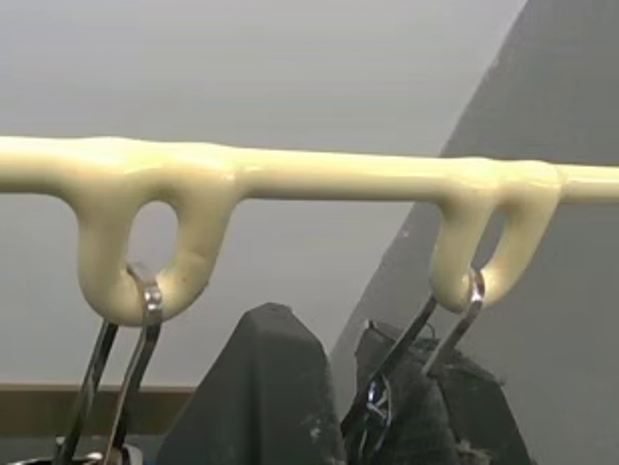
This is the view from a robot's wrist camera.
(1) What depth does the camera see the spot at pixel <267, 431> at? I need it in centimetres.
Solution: Around 6.8 centimeters
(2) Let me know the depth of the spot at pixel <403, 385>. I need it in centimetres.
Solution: Around 8.5 centimeters
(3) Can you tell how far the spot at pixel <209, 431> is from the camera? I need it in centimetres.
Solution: Around 7.1 centimeters
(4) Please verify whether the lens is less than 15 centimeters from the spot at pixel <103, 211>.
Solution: Yes
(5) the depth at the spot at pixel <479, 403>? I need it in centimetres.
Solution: Around 7.7 centimeters
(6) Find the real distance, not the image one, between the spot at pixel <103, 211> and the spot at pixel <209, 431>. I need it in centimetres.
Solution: Around 2.5 centimeters
